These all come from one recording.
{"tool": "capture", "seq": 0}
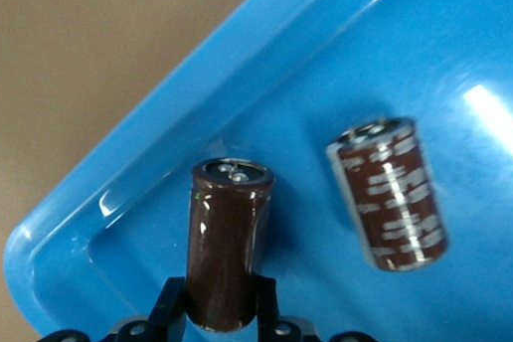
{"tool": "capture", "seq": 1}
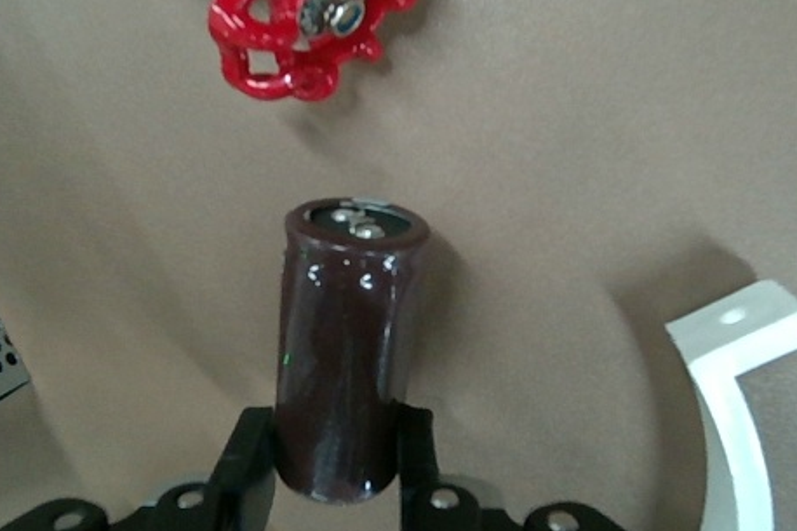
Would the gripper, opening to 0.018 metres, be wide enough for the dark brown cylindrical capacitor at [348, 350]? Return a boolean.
false
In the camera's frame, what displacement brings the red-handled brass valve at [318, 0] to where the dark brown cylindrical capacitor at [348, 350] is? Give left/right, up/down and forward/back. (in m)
right by 0.005, down by 0.069, forward by 0.013
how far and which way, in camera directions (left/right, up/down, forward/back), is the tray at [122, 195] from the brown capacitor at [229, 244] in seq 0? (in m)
left by 0.046, up by 0.015, forward by 0.028
